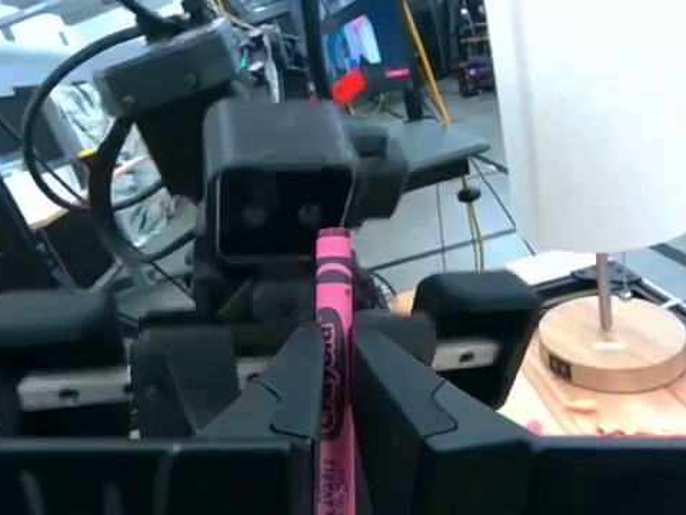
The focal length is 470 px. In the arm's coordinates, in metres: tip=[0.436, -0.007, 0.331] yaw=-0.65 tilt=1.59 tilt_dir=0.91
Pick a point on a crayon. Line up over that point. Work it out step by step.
Crayon: pixel (333, 292)
Going straight down, the gripper lands at: (338, 340)
Error right in the picture ≈ 0.002 m
Error up in the picture ≈ -0.003 m
Picture right, in the arm's axes = (cos(yaw), sin(yaw)) = (cos(-0.65), sin(-0.65)) = (0.796, -0.605)
Picture up, in the arm's axes = (-sin(yaw), cos(yaw)) = (0.605, 0.796)
Move = error right * picture right + error up * picture up = 0.002 * (0.796, -0.605) + (-0.003) * (0.605, 0.796) = (0.000, -0.004) m
New position = tip + move = (0.436, -0.007) + (0.000, -0.004) = (0.436, -0.011) m
Distance to move = sqrt(0.000^2 + (-0.004)^2) = 0.004 m
Lined up already (within 0.02 m)? 0.004 < 0.02, so yes
